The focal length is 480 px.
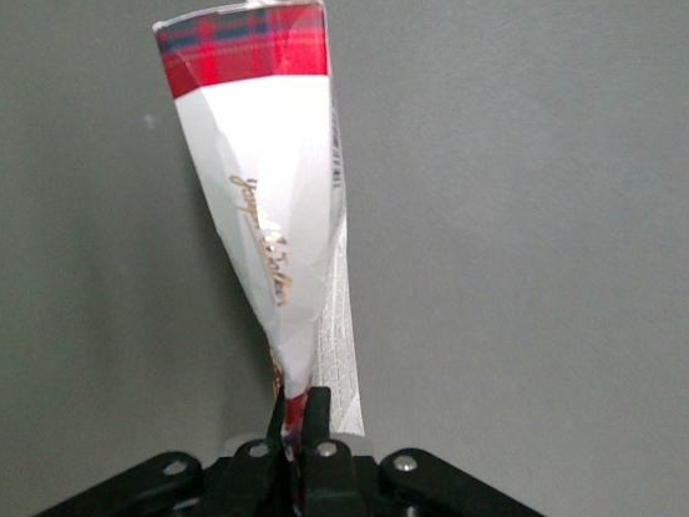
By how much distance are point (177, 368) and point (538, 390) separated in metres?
0.205

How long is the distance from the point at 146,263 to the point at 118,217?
2.8 centimetres

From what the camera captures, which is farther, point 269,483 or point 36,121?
point 36,121

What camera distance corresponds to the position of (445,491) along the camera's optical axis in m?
0.100

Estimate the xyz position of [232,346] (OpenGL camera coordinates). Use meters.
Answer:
(-0.063, -0.050, -0.271)

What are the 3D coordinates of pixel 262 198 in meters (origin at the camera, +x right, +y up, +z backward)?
(-0.022, 0.016, -0.131)

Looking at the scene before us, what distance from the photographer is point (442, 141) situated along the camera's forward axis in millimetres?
247

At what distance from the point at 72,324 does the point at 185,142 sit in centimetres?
12.2

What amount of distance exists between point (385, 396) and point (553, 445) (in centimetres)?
10.2

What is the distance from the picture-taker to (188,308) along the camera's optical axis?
267 millimetres

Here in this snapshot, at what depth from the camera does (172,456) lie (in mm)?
111

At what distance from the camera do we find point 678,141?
0.246m

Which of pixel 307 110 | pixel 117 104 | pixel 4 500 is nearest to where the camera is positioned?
pixel 307 110

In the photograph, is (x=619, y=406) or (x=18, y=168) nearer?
(x=18, y=168)

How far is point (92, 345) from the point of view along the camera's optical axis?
27.2 cm

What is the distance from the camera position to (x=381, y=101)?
0.243 metres

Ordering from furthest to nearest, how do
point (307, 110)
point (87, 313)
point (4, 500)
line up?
point (4, 500) > point (87, 313) > point (307, 110)

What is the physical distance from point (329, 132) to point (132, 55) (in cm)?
16.1

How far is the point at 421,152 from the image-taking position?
24.8 centimetres

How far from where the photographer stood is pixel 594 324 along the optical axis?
26.6 cm

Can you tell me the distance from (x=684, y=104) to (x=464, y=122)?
0.109 metres

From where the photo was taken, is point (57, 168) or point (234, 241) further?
point (57, 168)

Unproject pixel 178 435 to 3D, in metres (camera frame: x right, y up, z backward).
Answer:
(-0.098, -0.104, -0.283)
